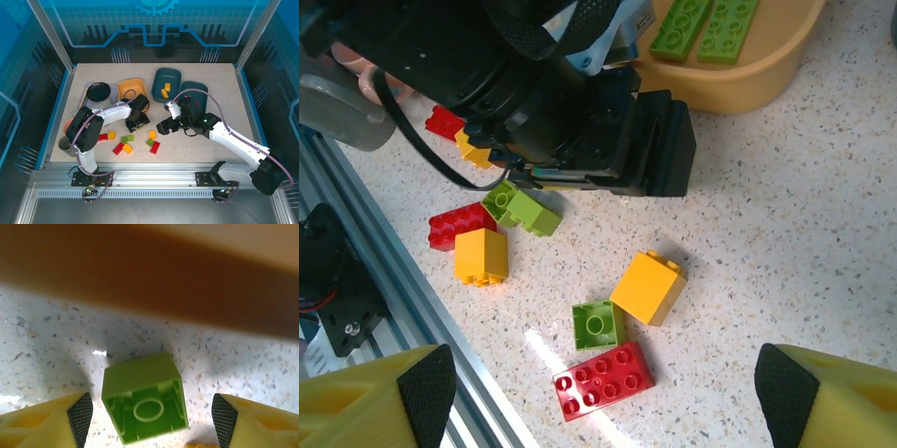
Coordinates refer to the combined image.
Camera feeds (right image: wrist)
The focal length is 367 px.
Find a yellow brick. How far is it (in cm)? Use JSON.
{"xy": [649, 287], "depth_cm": 23.5}
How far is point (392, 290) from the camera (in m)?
0.376
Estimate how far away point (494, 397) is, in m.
0.295
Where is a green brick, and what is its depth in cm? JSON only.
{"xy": [598, 325], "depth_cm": 25.8}
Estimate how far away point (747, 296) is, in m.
0.240
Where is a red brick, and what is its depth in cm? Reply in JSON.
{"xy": [604, 381], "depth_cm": 24.3}
